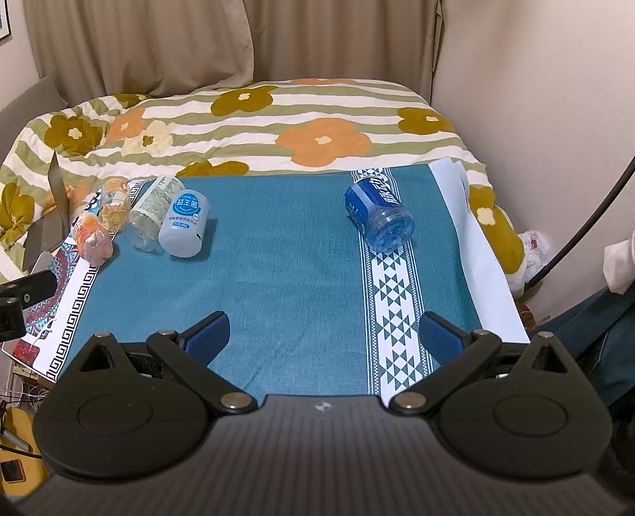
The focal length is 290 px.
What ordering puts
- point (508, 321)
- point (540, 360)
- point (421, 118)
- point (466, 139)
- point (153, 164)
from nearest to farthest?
1. point (540, 360)
2. point (508, 321)
3. point (153, 164)
4. point (421, 118)
5. point (466, 139)

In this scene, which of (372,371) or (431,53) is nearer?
(372,371)

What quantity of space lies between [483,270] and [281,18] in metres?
1.415

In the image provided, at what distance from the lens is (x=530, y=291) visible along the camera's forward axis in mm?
754

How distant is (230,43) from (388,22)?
0.766m

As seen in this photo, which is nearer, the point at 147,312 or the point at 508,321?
the point at 508,321

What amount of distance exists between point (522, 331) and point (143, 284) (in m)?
0.458

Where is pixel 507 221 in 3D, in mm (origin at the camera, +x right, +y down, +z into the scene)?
(427, -52, 582)

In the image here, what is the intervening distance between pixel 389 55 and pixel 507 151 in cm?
84.2

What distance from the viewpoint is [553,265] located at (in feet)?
1.571

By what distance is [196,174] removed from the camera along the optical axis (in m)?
0.809

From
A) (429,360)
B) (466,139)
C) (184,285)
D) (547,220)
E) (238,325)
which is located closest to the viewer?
(429,360)

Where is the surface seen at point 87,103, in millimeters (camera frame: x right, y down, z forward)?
(-1242, -754, 1068)

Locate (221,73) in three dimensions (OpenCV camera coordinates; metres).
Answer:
(-0.494, -0.852, 1.237)

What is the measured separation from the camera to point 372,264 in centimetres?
36.8

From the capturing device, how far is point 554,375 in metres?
0.052

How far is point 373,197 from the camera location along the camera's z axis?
35.9cm

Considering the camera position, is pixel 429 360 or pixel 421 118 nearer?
pixel 429 360

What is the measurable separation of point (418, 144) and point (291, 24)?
2.996ft

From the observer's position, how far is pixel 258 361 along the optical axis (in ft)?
0.951

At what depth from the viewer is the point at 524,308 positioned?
0.740 meters

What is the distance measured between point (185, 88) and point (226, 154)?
82.2 cm

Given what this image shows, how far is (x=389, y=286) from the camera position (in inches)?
13.64
